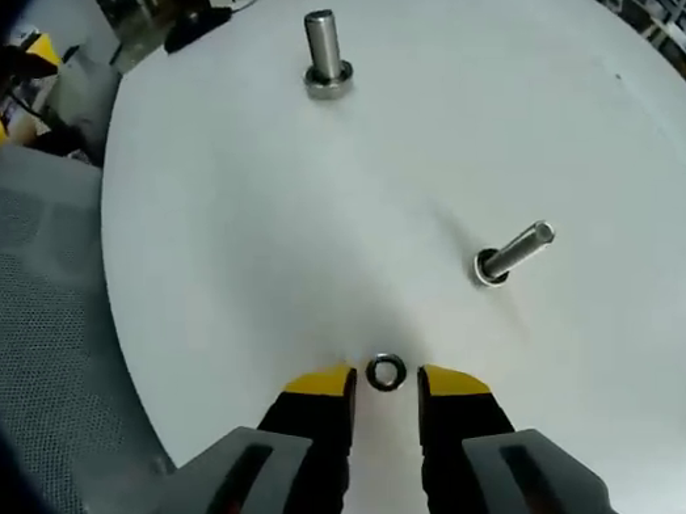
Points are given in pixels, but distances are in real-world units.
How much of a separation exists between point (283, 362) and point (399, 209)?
4.01 inches

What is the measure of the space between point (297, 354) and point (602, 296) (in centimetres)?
18.4

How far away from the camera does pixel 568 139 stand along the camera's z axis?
0.475 feet

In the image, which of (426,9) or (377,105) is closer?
(377,105)

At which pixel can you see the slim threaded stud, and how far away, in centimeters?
[512,253], 9.5 centimeters

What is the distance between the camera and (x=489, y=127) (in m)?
0.155

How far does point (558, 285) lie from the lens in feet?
0.399

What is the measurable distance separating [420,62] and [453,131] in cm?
8.3

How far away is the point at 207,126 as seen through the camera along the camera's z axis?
7.53 inches

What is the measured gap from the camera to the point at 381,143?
16.1 centimetres

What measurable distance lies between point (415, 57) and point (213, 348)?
0.855ft

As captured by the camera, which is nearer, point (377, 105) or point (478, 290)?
point (478, 290)

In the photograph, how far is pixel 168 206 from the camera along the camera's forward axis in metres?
0.174

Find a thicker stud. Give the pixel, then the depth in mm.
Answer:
(324, 53), 145 mm

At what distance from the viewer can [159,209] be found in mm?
175

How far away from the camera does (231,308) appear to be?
14.5cm

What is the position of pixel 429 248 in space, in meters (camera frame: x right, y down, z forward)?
(0.045, -0.004, 0.139)

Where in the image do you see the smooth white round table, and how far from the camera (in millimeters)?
[488, 102], 162 millimeters

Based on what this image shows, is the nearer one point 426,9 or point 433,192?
point 433,192

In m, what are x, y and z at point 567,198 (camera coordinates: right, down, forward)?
(0.144, -0.037, 0.134)
